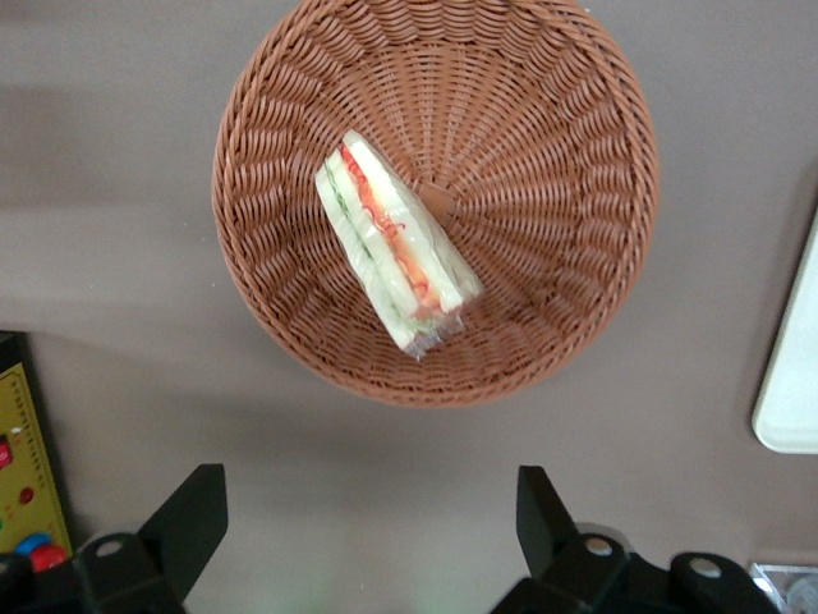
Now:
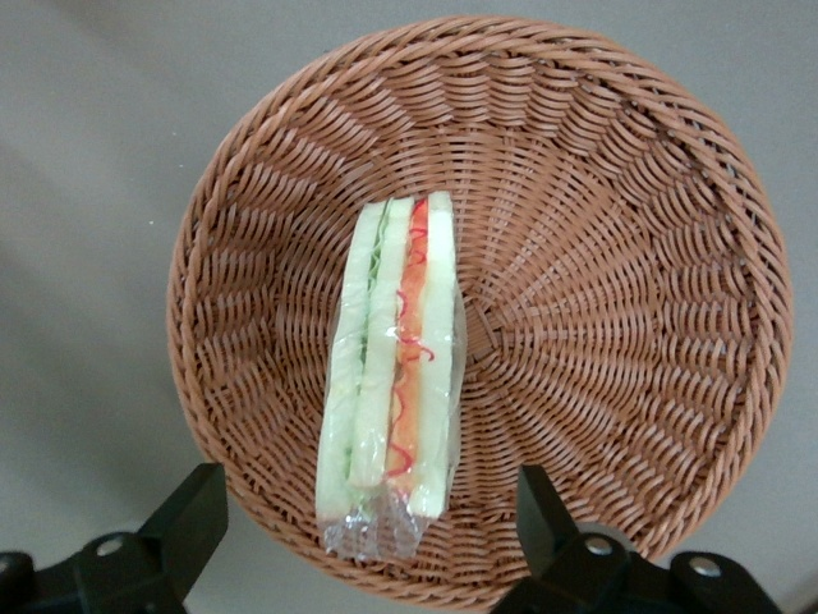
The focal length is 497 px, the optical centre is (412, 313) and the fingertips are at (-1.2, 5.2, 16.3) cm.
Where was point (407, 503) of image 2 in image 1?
[440, 307]
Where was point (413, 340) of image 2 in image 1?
[388, 225]
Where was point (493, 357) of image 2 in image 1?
[457, 222]
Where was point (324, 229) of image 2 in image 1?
[305, 210]
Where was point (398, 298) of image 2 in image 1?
[365, 210]
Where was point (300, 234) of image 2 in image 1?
[295, 223]
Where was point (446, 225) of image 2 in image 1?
[366, 152]
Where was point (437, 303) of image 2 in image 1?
[386, 195]
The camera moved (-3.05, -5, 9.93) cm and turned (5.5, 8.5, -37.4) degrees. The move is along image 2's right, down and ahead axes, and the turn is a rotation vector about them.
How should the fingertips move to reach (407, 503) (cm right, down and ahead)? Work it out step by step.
Same point in image 1: (440, 307)
Lens distortion: small
Corrected for the turn = (440, 307) rotated by (-5.5, -8.5, 37.4) degrees = (354, 347)
Parallax in y = 347 - 503 = -156 px
Pixels from centre = 347 - 313 = 34 px
Depth = (focal length * move down - pixels from centre * move ahead) / parallax = (497 * (-5) - 34 * 9.93) / (-156) = (-2485 - 337.62) / (-156) = -2822.62 / (-156) = 18.1 cm
Right of the camera = (x - centre x) * depth / focal length = (407 - 412) * 18.1 / 497 = -0.2 cm
Down from the camera = (y - centre y) * depth / focal length = (503 - 313) * 18.1 / 497 = 6.9 cm
Offset = (right, down, depth) - fingertips = (-0.2, 6.9, 18.1) - (-1.2, 5.2, 16.3) = (1.0, 1.7, 1.8) cm
Between the fingers? no
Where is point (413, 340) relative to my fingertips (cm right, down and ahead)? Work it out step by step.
Same point in image 1: (388, 225)
Lens distortion: small
Corrected for the turn = (388, 225) rotated by (-5.5, -8.5, 37.4) degrees = (363, 250)
Parallax in y = 250 - 340 = -90 px
Pixels from centre = 250 - 313 = -63 px
Depth = (focal length * move down - pixels from centre * move ahead) / parallax = (497 * (-5) - (-63) * 9.93) / (-90) = (-2485 - (-625.59)) / (-90) = -1859.41 / (-90) = 20.7 cm
Right of the camera = (x - centre x) * depth / focal length = (413 - 412) * 20.7 / 497 = 0.0 cm
Down from the camera = (y - centre y) * depth / focal length = (340 - 313) * 20.7 / 497 = 1.1 cm
Offset = (right, down, depth) - fingertips = (0.0, 1.1, 20.7) - (-1.2, 5.2, 16.3) = (1.2, -4.1, 4.4) cm
Between the fingers? no
